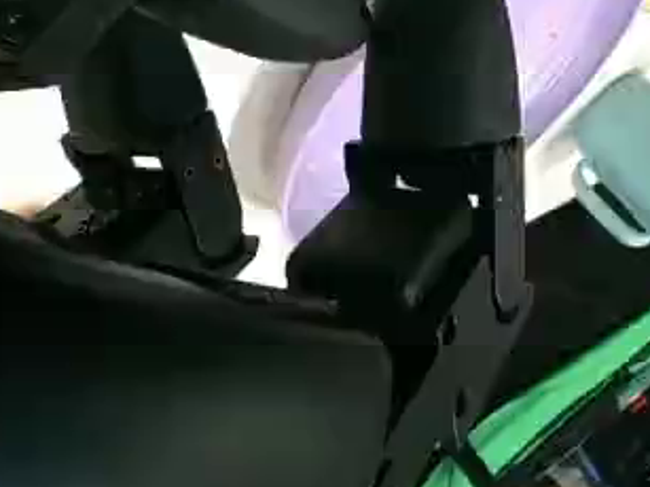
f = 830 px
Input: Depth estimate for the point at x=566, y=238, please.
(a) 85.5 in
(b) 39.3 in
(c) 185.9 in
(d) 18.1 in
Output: (b) 39.3 in
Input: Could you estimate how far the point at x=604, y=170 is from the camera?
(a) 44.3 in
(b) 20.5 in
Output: (b) 20.5 in
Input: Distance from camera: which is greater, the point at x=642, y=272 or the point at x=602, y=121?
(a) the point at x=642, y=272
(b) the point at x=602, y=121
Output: (a) the point at x=642, y=272
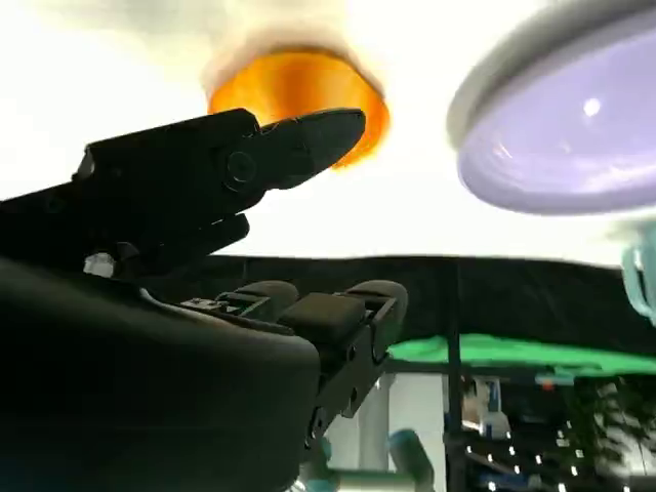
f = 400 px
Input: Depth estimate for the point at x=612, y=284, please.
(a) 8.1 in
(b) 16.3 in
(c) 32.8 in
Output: (c) 32.8 in
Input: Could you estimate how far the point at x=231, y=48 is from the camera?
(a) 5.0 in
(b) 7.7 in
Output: (b) 7.7 in
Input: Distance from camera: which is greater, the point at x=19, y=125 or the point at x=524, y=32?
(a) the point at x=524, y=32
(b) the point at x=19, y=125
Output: (b) the point at x=19, y=125
